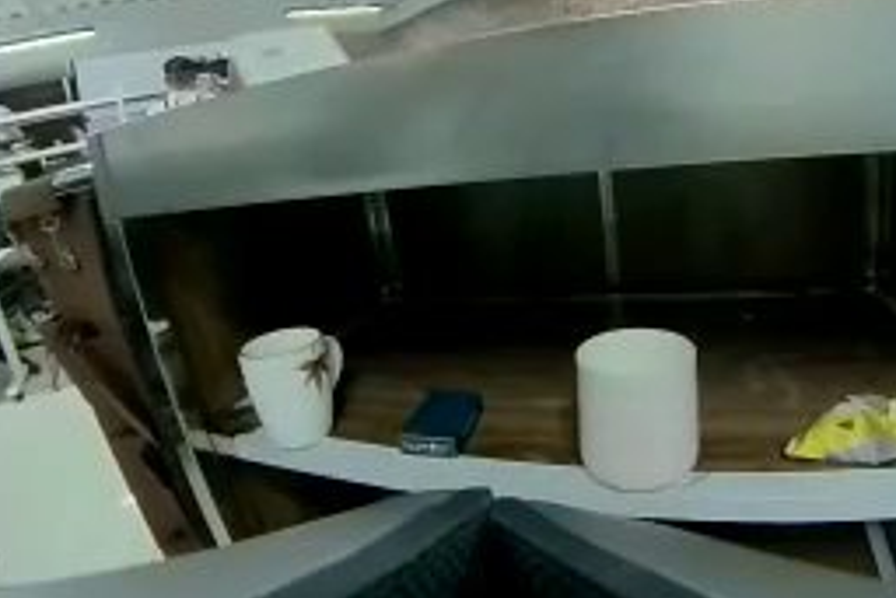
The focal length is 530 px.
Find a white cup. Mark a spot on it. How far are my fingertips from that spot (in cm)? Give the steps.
Where the fingertips would meet: pixel (470, 487), depth: about 10.7 cm
White cup: pixel (638, 410), depth: about 33.4 cm
Ahead = object depth - fingertip depth = 33.4 - 10.7 = 22.7 cm
Right of the fingertips: about 9.6 cm
Down from the fingertips: about 6.0 cm
Straight-line distance = sqrt(ahead^2 + right^2 + down^2) = sqrt(22.7^2 + 9.6^2 + 6.0^2) = 25.4 cm
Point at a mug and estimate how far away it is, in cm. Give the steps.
Position in the image: (295, 379)
Edges: (250, 401), (337, 373)
Size in the image = sqrt((337 - 250)^2 + (401 - 373)^2) = 91 px
True size: about 8.4 cm
Distance from the camera = focal length * true size / size in the image = 530 * 8.4 / 91 = 48.9 cm
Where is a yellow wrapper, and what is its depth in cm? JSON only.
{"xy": [869, 431], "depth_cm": 30.7}
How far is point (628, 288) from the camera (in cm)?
73.6
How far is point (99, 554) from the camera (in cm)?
118.8
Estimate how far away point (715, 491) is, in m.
0.338
